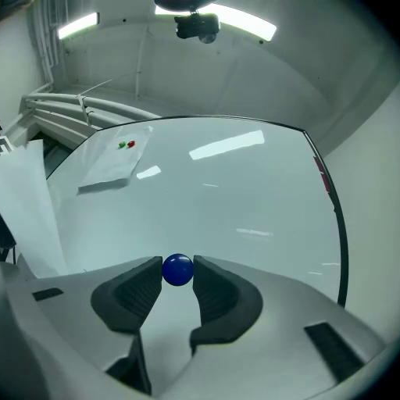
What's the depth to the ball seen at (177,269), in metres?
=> The camera is 0.095 m from the ball seen at (177,269).
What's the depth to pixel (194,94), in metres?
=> The camera is 1.504 m from pixel (194,94).
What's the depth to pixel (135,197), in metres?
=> The camera is 0.210 m from pixel (135,197).
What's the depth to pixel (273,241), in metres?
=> The camera is 0.152 m from pixel (273,241).
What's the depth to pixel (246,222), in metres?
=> The camera is 0.168 m from pixel (246,222).
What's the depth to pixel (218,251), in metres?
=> The camera is 0.149 m from pixel (218,251).
